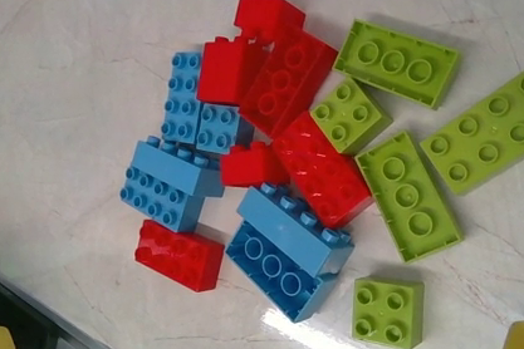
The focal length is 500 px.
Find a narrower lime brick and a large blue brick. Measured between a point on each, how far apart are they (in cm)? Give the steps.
Narrower lime brick: pixel (351, 118), depth: about 26.7 cm
Large blue brick: pixel (298, 293), depth: about 27.9 cm
Gap across the image: about 10.1 cm
Depth gap = 27.9 - 26.7 = 1.2 cm
Total distance = sqrt(gap across the image^2 + depth gap^2) = sqrt(10.1^2 + 1.2^2) = 10.2 cm
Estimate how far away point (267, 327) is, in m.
0.313
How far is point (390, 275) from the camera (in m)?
0.271
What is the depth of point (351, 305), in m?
0.282
